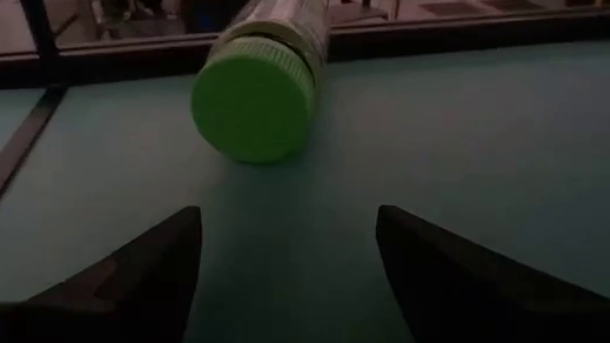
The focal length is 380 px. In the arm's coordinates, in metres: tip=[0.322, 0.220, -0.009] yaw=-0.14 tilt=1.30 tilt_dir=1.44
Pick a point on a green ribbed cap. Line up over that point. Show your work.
Green ribbed cap: at (259, 92)
Going straight down, the gripper lands at: (290, 239)
Offset right in the image ≈ -0.009 m
Offset up in the image ≈ 0.039 m
Image right, in the arm's axes = (cos(yaw), sin(yaw)) = (cos(-0.14), sin(-0.14)) = (0.990, -0.140)
Image up, in the arm's axes = (-sin(yaw), cos(yaw)) = (0.140, 0.990)
Move = offset right × image right + offset up × image up = -0.009 × (0.990, -0.140) + 0.039 × (0.140, 0.990) = (-0.003, 0.040) m
New position = tip + move = (0.322, 0.220) + (-0.003, 0.040) = (0.319, 0.260) m
Distance to move = √((-0.003)² + 0.040²) = 0.040 m
Lined up before the move (within 0.02 m)? 0.040 ≥ 0.02, so no
